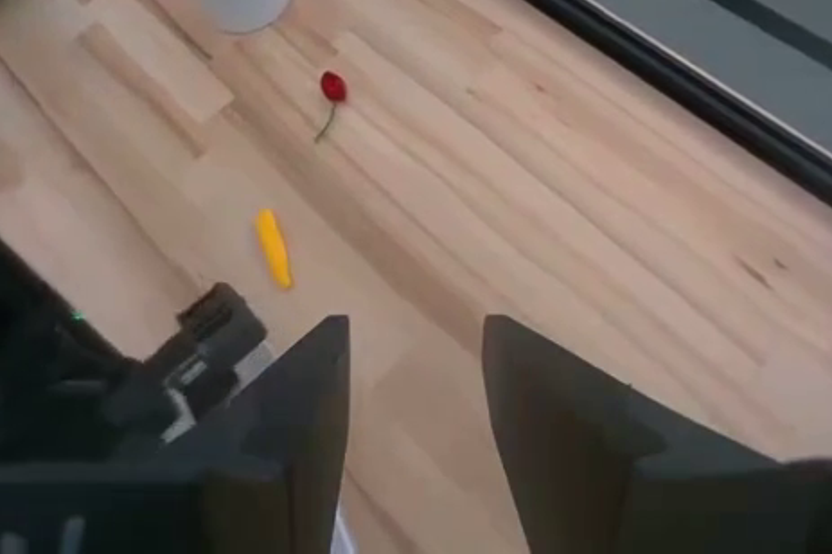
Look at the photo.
<question>If you slide a sheet of paper down over the printed photo from its top edge, which of the yellow pepper at (x=272, y=240) or the red cherry at (x=331, y=80) gets hidden first?
[1] the yellow pepper
[2] the red cherry</question>
<answer>[2] the red cherry</answer>
<question>Would the yellow pepper at (x=272, y=240) get closer to the centre if the camera's view shifted left?
[1] yes
[2] no</question>
<answer>[1] yes</answer>
